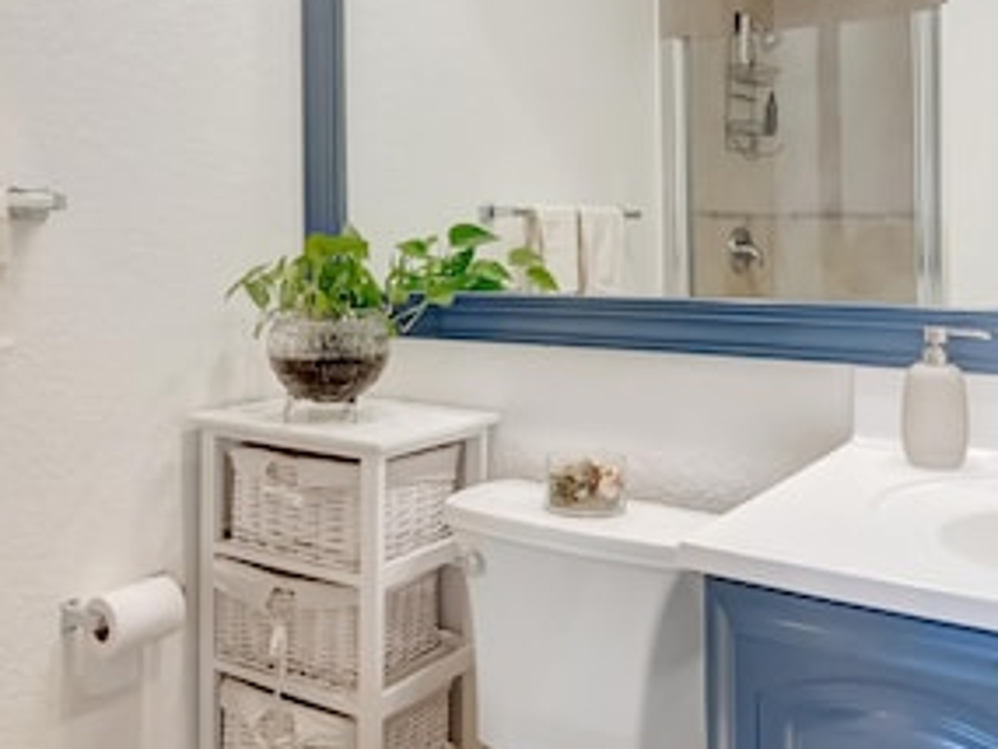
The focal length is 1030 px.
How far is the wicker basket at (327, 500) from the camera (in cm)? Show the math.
Opposite edges: (224, 486), (461, 486)
Physical size ≈ 37.1 cm
Size in pixels = 461 − 224 = 237 px
Depth = focal length × physical size ÷ size in pixels = 1030 × 37.1 ÷ 237 = 161.2 cm
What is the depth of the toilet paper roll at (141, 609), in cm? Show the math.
Opposite edges: (86, 630), (186, 597)
Physical size ≈ 15.8 cm
Size in pixels = √((186 − 86)² + (630 − 597)²) = 105 px
Depth = focal length × physical size ÷ size in pixels = 1030 × 15.8 ÷ 105 = 155.0 cm
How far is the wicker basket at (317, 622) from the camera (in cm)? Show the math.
Opposite edges: (211, 620), (453, 634)
Physical size ≈ 38.1 cm
Size in pixels = √((453 − 211)² + (634 − 620)²) = 242 px
Depth = focal length × physical size ÷ size in pixels = 1030 × 38.1 ÷ 242 = 162.2 cm
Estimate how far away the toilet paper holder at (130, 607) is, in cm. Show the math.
Opposite edges: (63, 632), (186, 597)
Physical size ≈ 19.2 cm
Size in pixels = √((186 − 63)² + (632 − 597)²) = 128 px
Depth = focal length × physical size ÷ size in pixels = 1030 × 19.2 ÷ 128 = 154.5 cm
